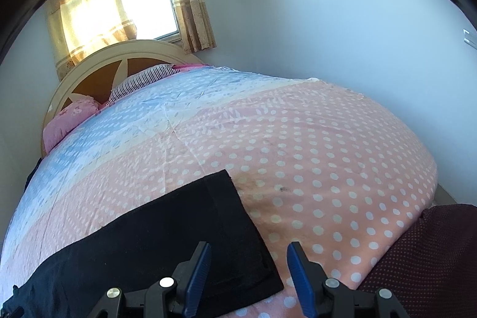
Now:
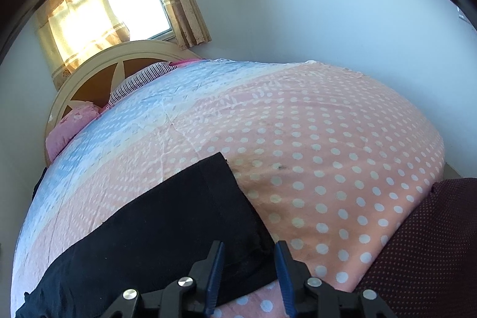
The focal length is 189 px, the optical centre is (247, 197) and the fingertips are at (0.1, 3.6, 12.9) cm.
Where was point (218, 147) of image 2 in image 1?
[222, 162]
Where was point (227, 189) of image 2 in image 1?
[231, 206]
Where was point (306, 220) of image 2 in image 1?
[304, 240]
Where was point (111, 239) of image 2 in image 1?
[111, 244]
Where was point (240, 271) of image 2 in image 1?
[241, 285]
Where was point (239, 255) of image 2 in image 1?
[241, 269]
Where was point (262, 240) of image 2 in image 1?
[263, 257]
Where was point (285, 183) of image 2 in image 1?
[286, 205]
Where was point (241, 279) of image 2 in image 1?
[241, 292]
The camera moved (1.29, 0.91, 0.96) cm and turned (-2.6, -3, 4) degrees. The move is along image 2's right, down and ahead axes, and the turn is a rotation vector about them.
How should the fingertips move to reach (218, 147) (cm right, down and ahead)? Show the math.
Match in image 1: (222, 162)
Lens distortion: too large to triangulate
Depth: about 23.0 cm
Right of the camera: about -3.7 cm
Down from the camera: about -6.3 cm
From the fingertips = (right, down, depth) - fingertips = (-3.7, -6.3, 23.0) - (0.1, 3.6, 12.9) = (-3.8, -9.9, 10.1) cm
Between the fingers? no
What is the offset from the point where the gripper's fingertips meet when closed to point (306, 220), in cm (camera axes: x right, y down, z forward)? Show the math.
Match in image 1: (304, 240)
Lens distortion: small
Without the rotation = (304, 240) rotated by (2.6, 3, -4) degrees = (317, 227)
Parallax in x = 317 - 306 = 11 px
Pixels from centre = 317 - 247 = 70 px
Depth = (focal length * move right - pixels from centre * move ahead) / parallax = (189 * 1.29 - 70 * 0.96) / 11 = (243.81 - 67.2) / 11 = 176.61 / 11 = 16.1 cm
Right of the camera: about 5.3 cm
Down from the camera: about 2.1 cm
From the fingertips = (right, down, depth) - fingertips = (5.3, 2.1, 16.1) - (0.1, 3.6, 12.9) = (5.2, -1.5, 3.2) cm
Between the fingers? no
